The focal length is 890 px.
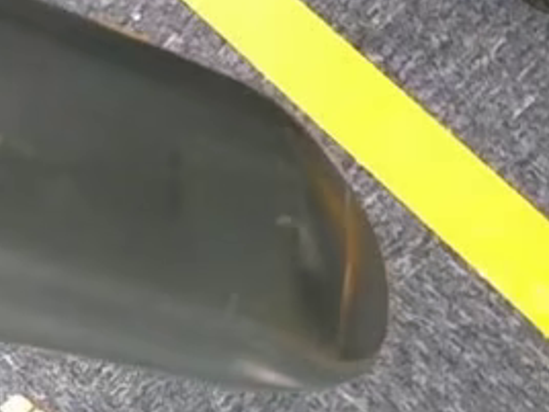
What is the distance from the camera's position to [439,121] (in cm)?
67.9

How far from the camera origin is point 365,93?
69.3cm

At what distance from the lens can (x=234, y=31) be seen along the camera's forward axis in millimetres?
718

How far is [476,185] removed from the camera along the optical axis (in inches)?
26.51

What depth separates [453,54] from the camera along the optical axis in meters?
0.677

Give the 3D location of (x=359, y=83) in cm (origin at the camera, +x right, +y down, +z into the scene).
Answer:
(5.9, -8.9, 69.4)

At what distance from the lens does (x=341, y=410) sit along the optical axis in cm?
69.6

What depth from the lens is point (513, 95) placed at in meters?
0.666

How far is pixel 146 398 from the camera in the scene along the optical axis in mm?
734

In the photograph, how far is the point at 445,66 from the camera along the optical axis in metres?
0.678
